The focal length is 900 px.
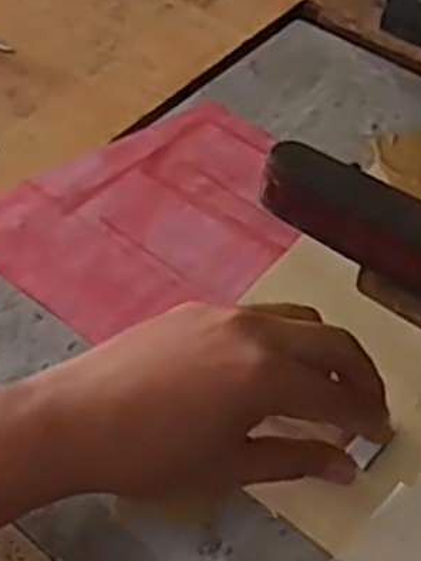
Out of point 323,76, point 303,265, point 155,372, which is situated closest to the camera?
point 155,372

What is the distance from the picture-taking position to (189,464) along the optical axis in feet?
1.249

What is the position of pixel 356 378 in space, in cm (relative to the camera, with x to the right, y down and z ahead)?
(6.3, 4.3, 39.8)

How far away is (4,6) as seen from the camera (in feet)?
2.175

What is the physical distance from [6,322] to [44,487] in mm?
128

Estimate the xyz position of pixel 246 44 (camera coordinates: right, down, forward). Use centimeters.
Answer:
(2.5, -16.6, 64.2)

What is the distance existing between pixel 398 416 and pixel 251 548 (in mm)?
99

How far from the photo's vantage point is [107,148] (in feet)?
1.849

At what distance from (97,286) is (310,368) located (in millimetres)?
148

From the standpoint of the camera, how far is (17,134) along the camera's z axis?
0.572 m

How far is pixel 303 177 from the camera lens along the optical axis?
424mm

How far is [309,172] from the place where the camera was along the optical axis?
42.3 centimetres

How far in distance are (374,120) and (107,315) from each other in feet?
0.768

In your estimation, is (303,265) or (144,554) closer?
(144,554)

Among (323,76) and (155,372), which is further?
(323,76)

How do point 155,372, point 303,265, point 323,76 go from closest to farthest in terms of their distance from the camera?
1. point 155,372
2. point 303,265
3. point 323,76

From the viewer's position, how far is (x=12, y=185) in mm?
541

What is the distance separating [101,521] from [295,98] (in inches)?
12.61

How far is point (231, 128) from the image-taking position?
57.9cm

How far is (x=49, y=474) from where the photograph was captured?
14.27 inches

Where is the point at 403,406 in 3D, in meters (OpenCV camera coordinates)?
(0.092, 0.061, 0.441)

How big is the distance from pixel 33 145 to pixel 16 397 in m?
0.246
